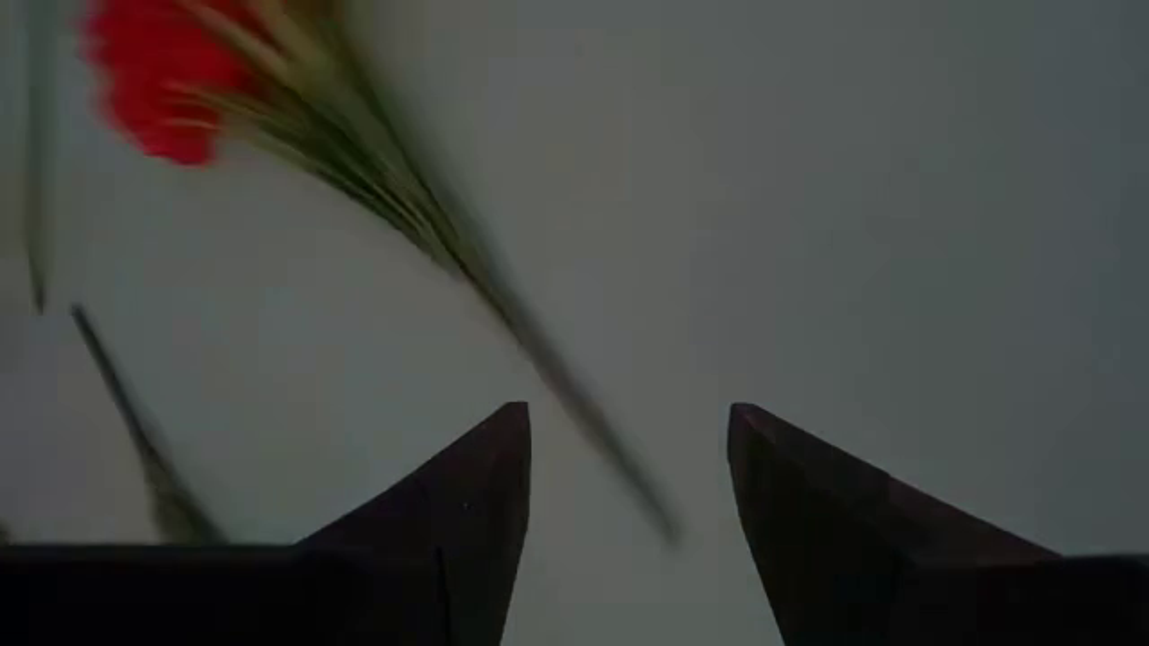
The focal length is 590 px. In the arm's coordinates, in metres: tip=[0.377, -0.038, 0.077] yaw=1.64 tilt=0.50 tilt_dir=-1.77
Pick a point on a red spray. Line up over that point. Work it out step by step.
Red spray: pixel (155, 65)
Going straight down, the gripper lands at: (734, 337)
Offset right in the picture ≈ -0.217 m
Offset up in the picture ≈ 0.089 m
Picture right, in the arm's axes = (cos(yaw), sin(yaw)) = (cos(1.64), sin(1.64)) = (-0.069, 0.998)
Picture up, in the arm's axes = (-sin(yaw), cos(yaw)) = (-0.998, -0.069)
Move = offset right · picture right + offset up · picture up = -0.217 · (-0.069, 0.998) + 0.089 · (-0.998, -0.069) = (-0.074, -0.223) m
New position = tip + move = (0.377, -0.038) + (-0.074, -0.223) = (0.303, -0.261) m
Length of the move = √((-0.074)² + (-0.223)²) = 0.235 m
Lined up to begin with (within 0.02 m)? 0.235 ≥ 0.02, so no
